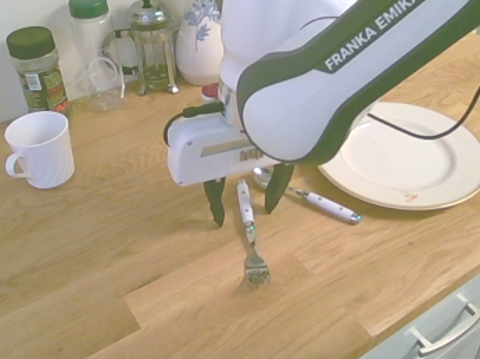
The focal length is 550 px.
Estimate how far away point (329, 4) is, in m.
0.471
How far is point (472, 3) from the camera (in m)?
0.322
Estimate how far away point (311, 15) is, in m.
0.483
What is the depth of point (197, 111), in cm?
56.6
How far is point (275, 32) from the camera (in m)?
0.492
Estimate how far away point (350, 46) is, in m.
0.367
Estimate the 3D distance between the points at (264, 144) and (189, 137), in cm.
15.0
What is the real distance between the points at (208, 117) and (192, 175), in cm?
7.0
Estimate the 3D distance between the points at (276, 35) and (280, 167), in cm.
21.3
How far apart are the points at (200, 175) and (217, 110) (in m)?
0.080
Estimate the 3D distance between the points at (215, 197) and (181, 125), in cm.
12.1
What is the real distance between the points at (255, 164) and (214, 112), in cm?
9.2
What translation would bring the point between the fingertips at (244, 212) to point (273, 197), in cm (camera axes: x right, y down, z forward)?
3.8, -2.0, -0.5
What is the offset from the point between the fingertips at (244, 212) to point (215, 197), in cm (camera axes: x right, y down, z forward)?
-3.4, -2.6, -6.0
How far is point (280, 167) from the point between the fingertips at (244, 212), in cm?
8.9
